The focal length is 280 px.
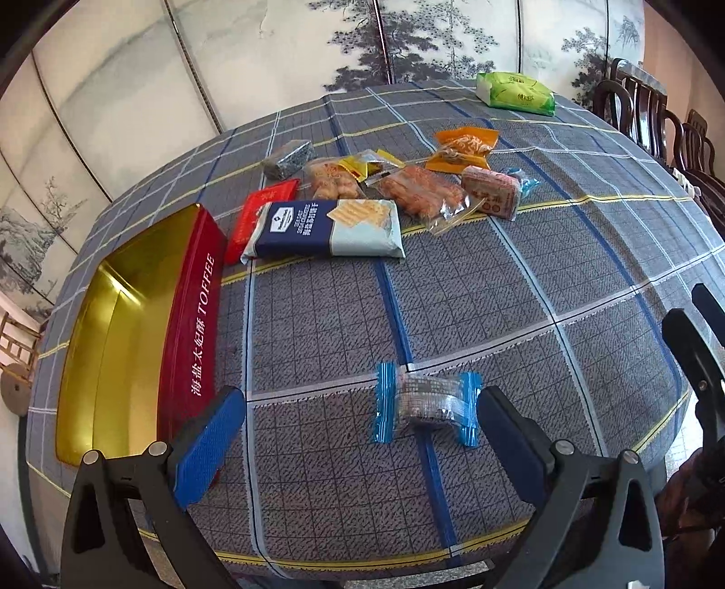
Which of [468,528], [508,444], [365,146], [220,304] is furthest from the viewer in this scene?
[365,146]

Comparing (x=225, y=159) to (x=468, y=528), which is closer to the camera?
(x=468, y=528)

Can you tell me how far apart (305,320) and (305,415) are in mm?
65

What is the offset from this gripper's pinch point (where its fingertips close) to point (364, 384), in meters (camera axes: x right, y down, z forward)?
(0.003, 0.009, 0.026)

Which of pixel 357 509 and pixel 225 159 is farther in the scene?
pixel 225 159

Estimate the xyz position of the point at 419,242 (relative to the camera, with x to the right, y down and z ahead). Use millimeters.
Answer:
(45, -50, 206)

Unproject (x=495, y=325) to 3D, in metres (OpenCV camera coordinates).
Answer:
(0.085, 0.011, 0.161)

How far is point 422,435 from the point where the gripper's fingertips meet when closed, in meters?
0.047

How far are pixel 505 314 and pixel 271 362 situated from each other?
0.156 metres

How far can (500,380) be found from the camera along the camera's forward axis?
0.468 feet

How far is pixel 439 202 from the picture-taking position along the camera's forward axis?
0.197m

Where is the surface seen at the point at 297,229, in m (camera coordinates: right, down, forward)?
(-0.048, -0.060, 0.203)

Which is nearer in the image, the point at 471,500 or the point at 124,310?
the point at 471,500

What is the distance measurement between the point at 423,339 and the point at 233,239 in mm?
188

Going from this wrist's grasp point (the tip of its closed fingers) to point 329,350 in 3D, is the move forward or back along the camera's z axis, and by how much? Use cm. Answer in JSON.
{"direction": "forward", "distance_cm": 4.2}

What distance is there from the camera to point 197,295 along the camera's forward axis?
0.180 metres

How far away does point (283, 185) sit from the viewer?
26.8cm

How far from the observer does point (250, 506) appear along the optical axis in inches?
4.92

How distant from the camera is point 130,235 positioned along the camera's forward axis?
33.6 cm

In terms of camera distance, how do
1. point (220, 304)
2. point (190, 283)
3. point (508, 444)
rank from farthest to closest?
1. point (220, 304)
2. point (190, 283)
3. point (508, 444)

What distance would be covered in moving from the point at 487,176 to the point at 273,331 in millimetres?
205

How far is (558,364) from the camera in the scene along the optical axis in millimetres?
138

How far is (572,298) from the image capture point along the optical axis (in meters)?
0.158

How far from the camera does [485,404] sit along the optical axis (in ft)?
0.318

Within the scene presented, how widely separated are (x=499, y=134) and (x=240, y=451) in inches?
17.39

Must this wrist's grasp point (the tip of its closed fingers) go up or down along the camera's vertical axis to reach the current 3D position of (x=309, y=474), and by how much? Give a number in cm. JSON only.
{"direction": "down", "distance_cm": 5.7}

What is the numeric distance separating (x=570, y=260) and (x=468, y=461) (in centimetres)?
17.0
